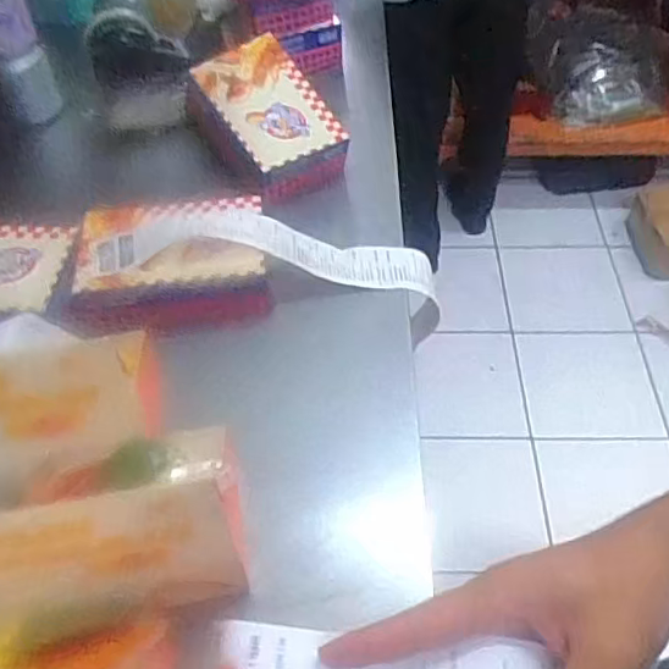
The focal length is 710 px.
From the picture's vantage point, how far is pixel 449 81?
1.627m

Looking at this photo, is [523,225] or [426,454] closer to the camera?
[426,454]

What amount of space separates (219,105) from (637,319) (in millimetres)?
1321

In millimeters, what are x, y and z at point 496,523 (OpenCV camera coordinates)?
(342, 399, 1494)

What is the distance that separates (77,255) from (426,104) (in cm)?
121.1

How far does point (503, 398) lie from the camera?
1573 mm

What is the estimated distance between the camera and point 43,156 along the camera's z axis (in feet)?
2.735

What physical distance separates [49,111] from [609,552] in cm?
73.6

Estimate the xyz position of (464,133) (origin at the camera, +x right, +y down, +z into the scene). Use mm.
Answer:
(322, -497, 1745)

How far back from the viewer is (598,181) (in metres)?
1.863

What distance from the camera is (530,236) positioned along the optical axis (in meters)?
1.853

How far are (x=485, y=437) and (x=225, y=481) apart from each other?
1.085 meters

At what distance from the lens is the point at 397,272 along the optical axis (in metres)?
0.680

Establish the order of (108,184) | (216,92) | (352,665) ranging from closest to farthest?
1. (352,665)
2. (216,92)
3. (108,184)

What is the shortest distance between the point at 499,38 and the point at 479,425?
2.856 feet

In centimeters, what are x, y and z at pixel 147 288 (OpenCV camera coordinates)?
(-16.1, -3.9, 60.5)

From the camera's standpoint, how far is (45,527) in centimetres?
38.8

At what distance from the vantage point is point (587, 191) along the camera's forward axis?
1.860m

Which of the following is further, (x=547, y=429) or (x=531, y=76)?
(x=531, y=76)

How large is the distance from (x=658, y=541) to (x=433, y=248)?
1.528 metres

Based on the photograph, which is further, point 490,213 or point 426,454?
point 490,213

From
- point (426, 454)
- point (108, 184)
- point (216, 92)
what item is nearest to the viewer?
point (216, 92)

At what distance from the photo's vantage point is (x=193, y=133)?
2.591 ft
